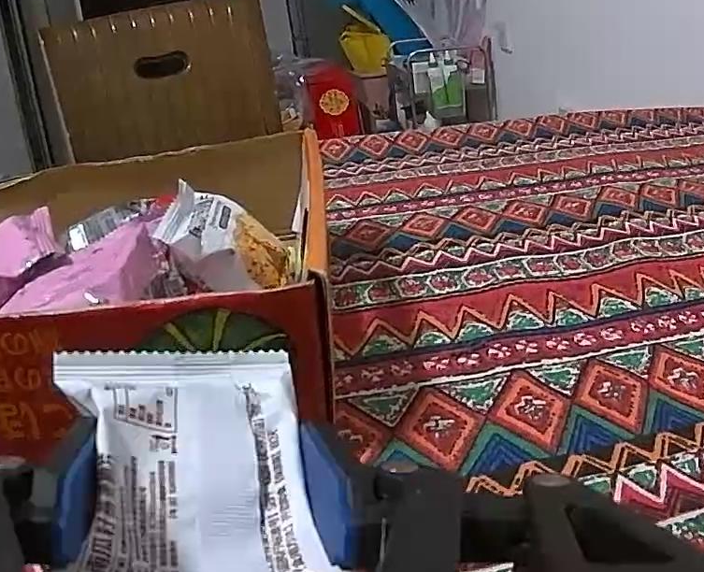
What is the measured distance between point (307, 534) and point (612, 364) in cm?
20.0

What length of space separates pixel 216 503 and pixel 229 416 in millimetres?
20

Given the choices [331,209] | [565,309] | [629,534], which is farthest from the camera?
[331,209]

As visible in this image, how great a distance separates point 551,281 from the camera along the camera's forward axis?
1.166ft

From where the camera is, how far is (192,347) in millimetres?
219

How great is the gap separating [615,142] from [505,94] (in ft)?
4.464

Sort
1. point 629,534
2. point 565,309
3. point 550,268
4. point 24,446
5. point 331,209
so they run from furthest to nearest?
point 331,209
point 550,268
point 565,309
point 24,446
point 629,534

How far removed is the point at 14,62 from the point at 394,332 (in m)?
3.591

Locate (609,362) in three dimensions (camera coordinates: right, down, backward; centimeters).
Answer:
(11.1, 3.2, -28.2)

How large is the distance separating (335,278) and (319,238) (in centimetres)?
14.1

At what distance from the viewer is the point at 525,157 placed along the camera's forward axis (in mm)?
572

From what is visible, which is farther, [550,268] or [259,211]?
[259,211]

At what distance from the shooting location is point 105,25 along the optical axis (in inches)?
42.82

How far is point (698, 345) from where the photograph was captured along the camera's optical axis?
0.285 metres

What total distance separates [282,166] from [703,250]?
0.262 metres

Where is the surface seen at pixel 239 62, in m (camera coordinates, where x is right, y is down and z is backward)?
(-0.186, -0.389, -1.155)

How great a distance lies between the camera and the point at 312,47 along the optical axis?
2905 millimetres

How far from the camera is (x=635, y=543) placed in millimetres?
79

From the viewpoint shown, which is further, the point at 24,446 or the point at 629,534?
the point at 24,446

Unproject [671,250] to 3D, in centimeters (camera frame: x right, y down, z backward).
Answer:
(18.8, -1.9, -37.5)

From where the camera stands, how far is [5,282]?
266 mm

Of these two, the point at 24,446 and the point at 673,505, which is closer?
the point at 673,505

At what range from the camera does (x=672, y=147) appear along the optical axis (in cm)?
57.3
